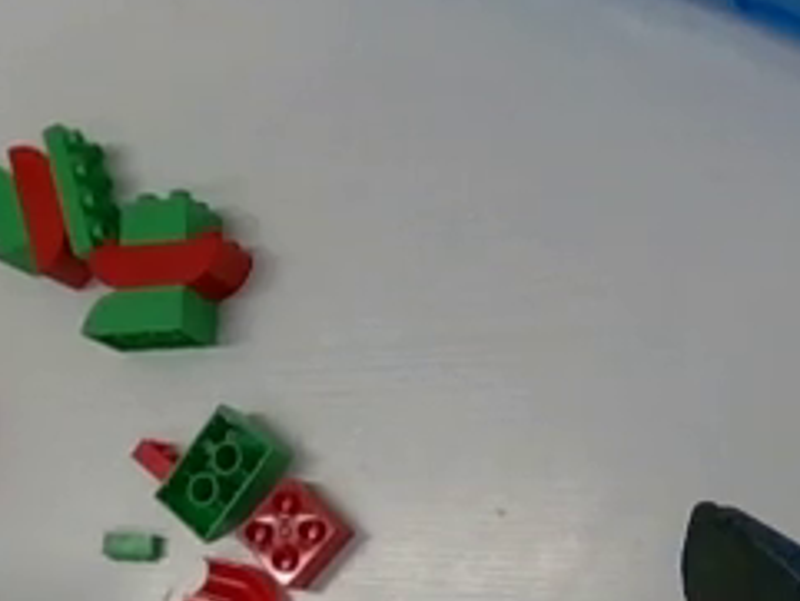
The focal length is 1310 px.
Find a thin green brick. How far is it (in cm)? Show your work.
Pixel: (134, 320)
Edges: (84, 318), (217, 318)
Apparent size = 217 - 84 = 133 px
True size: about 5.6 cm
Distance from the camera = focal length * true size / apparent size = 1310 * 5.6 / 133 = 55.2 cm
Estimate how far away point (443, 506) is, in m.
0.511
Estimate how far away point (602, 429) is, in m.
0.494
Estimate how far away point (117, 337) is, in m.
0.546
